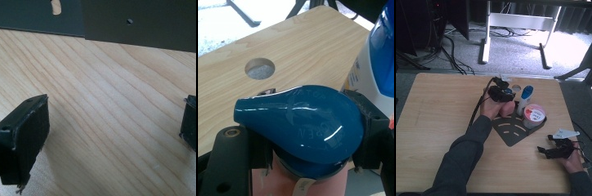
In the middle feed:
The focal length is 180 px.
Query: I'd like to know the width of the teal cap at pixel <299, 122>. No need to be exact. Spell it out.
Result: Four centimetres.
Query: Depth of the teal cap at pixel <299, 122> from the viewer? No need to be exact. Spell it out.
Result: Seven centimetres.
